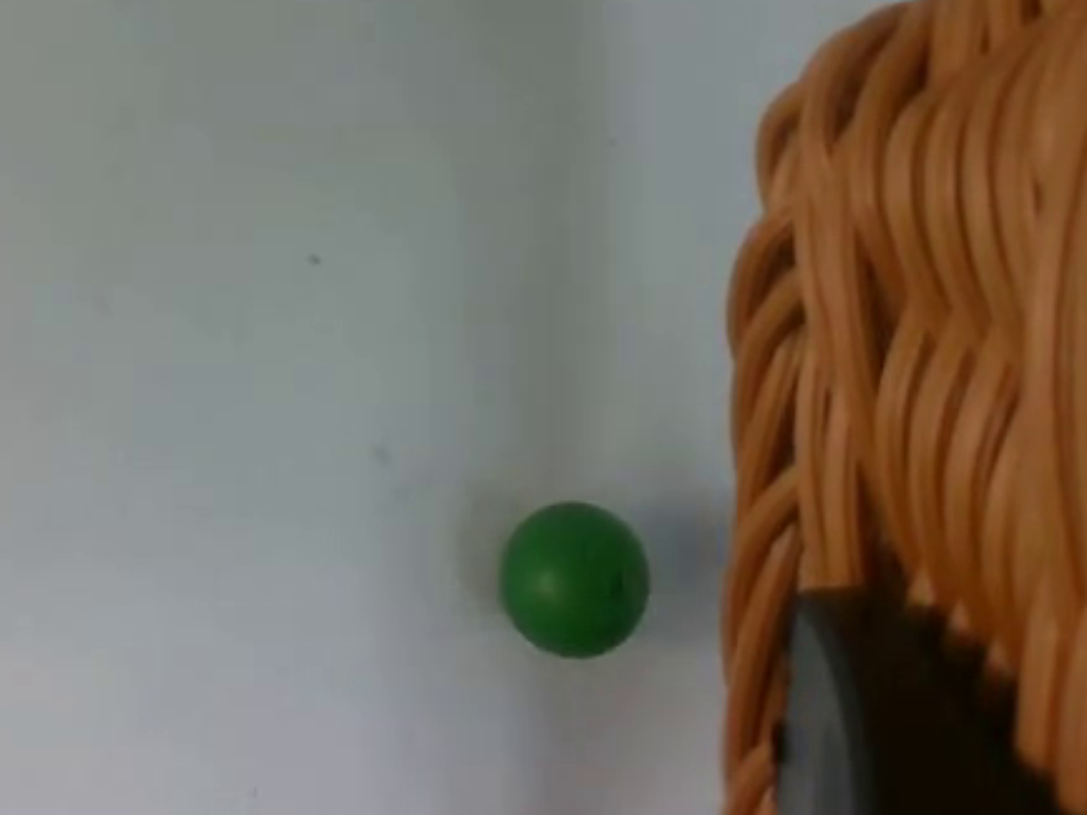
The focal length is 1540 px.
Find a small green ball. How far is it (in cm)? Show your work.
Position in the image: (572, 564)
Endpoints: (574, 504), (574, 657)
Apparent span = 657 - 504 = 153 px
Actual span ~ 4.4 cm
Distance = focal length * actual span / apparent span = 1540 * 4.4 / 153 = 44.3 cm
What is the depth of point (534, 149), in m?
0.489
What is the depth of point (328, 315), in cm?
45.1
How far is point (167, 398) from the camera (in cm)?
42.6
